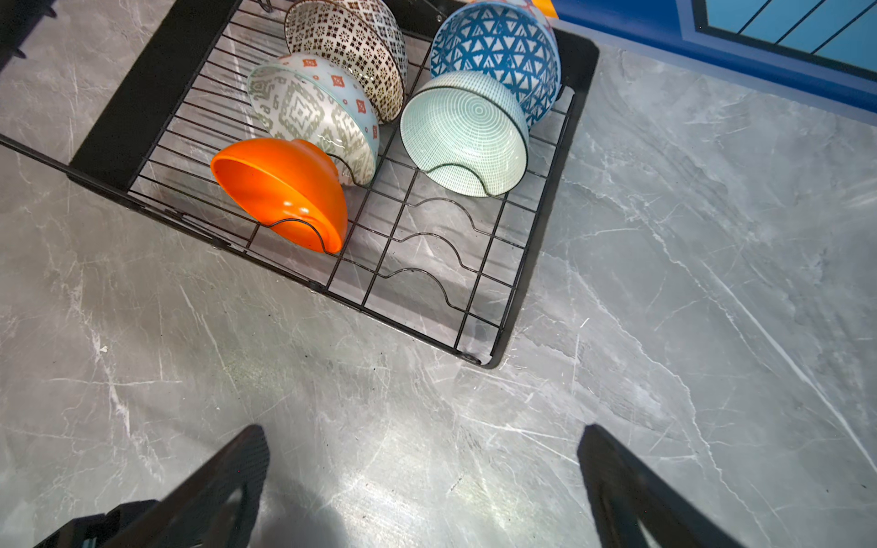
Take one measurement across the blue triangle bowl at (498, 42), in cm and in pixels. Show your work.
True size ≈ 10.8 cm
Edges: (443, 23), (560, 87)
Size in the image = √((560 - 443)² + (87 - 23)²) = 133 px
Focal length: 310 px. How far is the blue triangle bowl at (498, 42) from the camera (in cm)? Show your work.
Depth = focal length · true size / size in the image = 310 · 10.8 / 133 = 25.2 cm
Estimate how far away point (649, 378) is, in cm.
27.7
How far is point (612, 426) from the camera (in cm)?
27.0
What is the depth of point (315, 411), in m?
0.286
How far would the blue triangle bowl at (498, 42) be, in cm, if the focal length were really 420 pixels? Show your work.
Depth = focal length · true size / size in the image = 420 · 10.8 / 133 = 34.1 cm
